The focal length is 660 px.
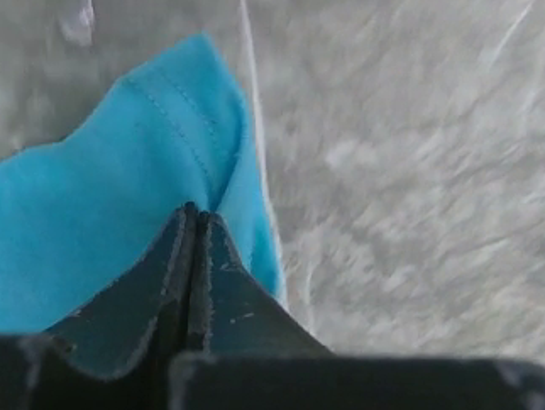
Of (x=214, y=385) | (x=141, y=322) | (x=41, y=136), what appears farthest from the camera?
(x=41, y=136)

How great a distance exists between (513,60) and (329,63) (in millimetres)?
81

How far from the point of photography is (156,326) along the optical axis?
0.276 ft

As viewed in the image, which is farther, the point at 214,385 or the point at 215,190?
the point at 215,190

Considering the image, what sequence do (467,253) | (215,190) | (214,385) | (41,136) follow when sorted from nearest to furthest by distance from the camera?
(214,385) → (41,136) → (215,190) → (467,253)

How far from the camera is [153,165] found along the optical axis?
16.3 centimetres

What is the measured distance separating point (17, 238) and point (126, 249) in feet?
0.086

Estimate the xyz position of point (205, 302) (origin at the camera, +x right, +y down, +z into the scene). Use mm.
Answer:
(-9, 13, 93)

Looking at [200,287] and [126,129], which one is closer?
[200,287]

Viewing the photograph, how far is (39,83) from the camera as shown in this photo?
15.0 centimetres

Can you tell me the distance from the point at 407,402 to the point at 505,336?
239 millimetres

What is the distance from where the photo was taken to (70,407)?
0.144 ft

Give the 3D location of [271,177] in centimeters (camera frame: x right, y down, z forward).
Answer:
(0.0, -0.8, 18.9)

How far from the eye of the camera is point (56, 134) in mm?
154

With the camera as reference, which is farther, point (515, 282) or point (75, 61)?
point (515, 282)

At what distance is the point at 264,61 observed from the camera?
0.181 m

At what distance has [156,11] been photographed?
0.162m

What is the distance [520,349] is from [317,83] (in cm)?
13.9

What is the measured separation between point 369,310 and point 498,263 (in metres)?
0.060

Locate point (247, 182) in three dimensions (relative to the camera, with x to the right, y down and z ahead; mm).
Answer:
(-7, -6, 181)

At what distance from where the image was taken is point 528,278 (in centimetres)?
25.9

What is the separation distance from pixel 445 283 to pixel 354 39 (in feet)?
0.300

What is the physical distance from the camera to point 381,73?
0.204 m
